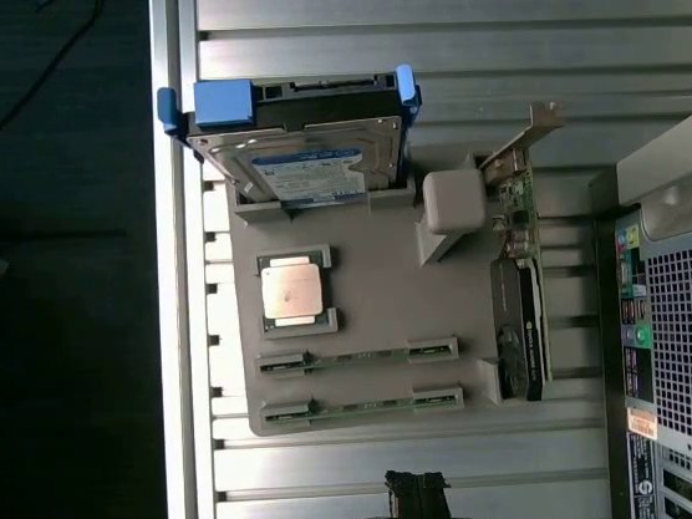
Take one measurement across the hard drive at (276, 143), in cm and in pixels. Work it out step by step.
Physical span ≈ 10.5 cm
Endpoints: (193, 149), (405, 134)
Apparent span = √((405 − 193)² + (149 − 134)²) = 213 px
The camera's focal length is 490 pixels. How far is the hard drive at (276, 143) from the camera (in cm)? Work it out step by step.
Distance = focal length × physical span / apparent span = 490 × 10.5 / 213 = 24.2 cm
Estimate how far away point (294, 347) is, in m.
0.369
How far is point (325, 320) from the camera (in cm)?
36.0
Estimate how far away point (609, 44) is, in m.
0.393
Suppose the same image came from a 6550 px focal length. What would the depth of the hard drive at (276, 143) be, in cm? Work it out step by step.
Distance = focal length × physical span / apparent span = 6550 × 10.5 / 213 = 322.9 cm
